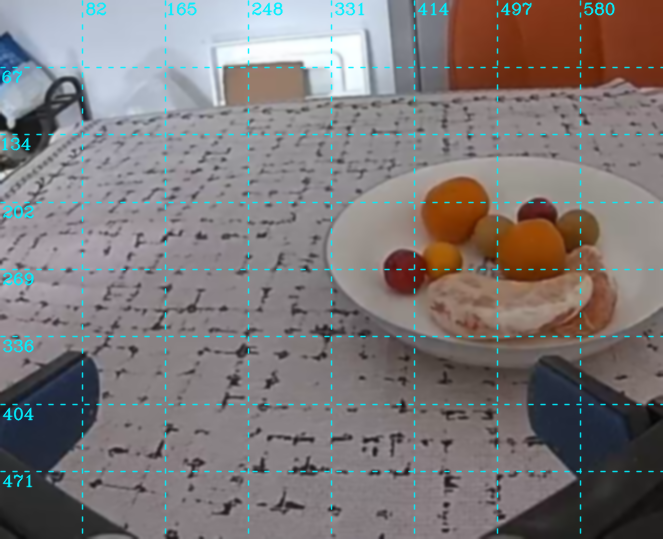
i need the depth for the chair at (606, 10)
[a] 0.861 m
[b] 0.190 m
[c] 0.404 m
a

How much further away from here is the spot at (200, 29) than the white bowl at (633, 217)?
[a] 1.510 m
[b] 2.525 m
a

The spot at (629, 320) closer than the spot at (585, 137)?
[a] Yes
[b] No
a

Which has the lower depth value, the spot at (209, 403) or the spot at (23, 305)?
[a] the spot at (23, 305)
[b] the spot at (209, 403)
b

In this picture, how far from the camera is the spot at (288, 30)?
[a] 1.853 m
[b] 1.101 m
a

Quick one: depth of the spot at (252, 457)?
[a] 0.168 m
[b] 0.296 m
b

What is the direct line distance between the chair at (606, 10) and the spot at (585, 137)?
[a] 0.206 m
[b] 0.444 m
b

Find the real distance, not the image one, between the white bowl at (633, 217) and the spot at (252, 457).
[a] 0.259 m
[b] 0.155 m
a

